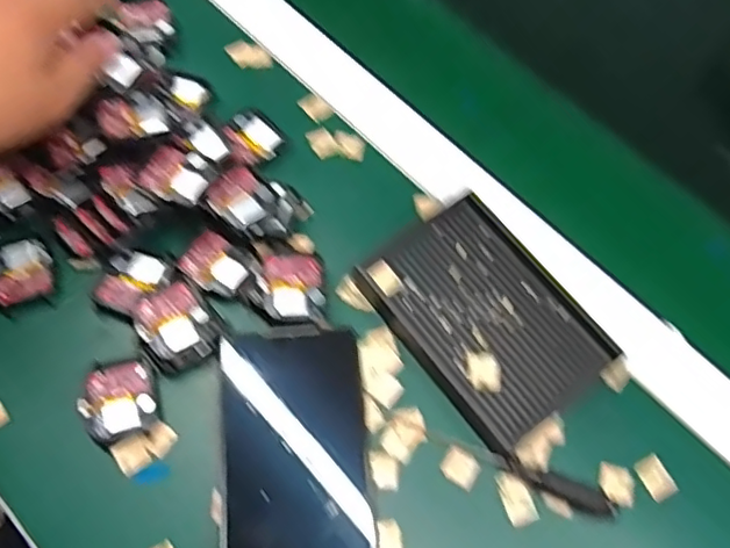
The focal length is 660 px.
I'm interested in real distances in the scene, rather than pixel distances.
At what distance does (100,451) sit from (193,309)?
8.9 cm

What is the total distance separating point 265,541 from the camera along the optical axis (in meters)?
0.325

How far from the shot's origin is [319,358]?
0.373 metres

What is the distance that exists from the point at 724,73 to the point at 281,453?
1.107 metres

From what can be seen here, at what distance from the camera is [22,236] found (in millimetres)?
400

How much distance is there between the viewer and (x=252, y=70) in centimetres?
47.2

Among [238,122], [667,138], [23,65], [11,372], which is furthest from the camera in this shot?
[667,138]

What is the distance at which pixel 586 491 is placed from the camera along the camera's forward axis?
35.6 centimetres

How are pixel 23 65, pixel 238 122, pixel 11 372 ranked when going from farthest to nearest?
pixel 238 122, pixel 11 372, pixel 23 65

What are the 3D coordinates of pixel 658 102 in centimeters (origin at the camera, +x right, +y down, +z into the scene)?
(53.5, -31.3, 120.8)

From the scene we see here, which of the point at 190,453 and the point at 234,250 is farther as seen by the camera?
the point at 234,250

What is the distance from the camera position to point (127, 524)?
0.342 m

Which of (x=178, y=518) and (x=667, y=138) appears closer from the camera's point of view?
(x=178, y=518)

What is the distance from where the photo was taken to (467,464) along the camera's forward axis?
14.21 inches

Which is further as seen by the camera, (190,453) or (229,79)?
(229,79)

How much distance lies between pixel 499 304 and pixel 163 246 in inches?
7.97

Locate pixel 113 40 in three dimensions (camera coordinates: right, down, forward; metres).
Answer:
(-0.152, -0.141, 0.400)

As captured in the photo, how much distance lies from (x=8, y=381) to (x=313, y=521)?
18.8cm

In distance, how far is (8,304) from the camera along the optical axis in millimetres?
380

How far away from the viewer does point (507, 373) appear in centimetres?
37.0

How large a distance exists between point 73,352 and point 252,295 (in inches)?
4.12

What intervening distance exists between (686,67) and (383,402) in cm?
104.7

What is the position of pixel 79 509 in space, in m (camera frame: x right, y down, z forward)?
(-0.149, 0.123, 0.345)
